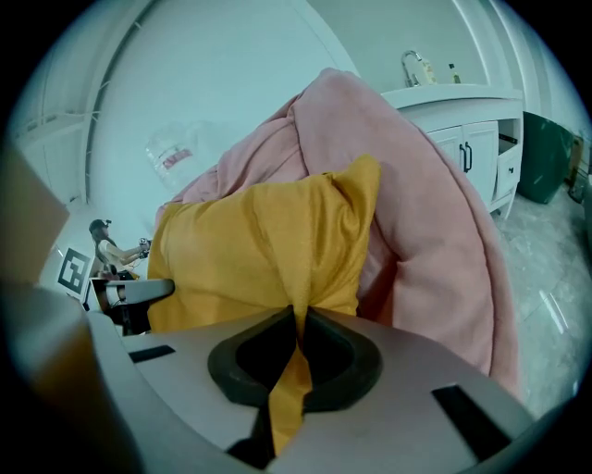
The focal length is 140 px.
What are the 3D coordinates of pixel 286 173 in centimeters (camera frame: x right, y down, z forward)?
(-2.1, -11.8, 24.2)

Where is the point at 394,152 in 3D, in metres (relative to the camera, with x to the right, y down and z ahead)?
(0.089, -0.079, 0.102)

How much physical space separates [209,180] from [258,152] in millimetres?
141

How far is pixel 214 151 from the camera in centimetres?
76.7

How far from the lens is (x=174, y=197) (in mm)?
353

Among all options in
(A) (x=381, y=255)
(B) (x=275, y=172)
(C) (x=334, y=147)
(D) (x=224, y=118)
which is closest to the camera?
(A) (x=381, y=255)

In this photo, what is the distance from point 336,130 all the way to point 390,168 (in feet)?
0.296

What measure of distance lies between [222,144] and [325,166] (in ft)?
3.045

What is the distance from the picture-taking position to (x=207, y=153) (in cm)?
72.4

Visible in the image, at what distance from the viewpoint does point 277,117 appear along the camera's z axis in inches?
9.15

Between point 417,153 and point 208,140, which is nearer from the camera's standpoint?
point 417,153

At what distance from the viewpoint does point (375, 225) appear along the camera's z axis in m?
0.132

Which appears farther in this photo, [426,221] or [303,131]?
[303,131]

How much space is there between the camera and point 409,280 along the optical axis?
10.2 cm

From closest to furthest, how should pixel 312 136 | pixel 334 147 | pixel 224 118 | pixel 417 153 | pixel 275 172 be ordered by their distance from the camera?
pixel 417 153 → pixel 334 147 → pixel 312 136 → pixel 275 172 → pixel 224 118

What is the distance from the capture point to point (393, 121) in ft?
0.306

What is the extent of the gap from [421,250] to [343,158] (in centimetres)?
12.9

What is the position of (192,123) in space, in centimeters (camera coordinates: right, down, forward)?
(-68.4, -74.7, 62.7)

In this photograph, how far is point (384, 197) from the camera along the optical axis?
0.385 feet

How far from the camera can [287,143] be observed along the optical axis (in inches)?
9.11

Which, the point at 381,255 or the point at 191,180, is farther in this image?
the point at 191,180

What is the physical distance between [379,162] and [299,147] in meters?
0.172

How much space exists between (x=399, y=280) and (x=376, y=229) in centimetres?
5.5
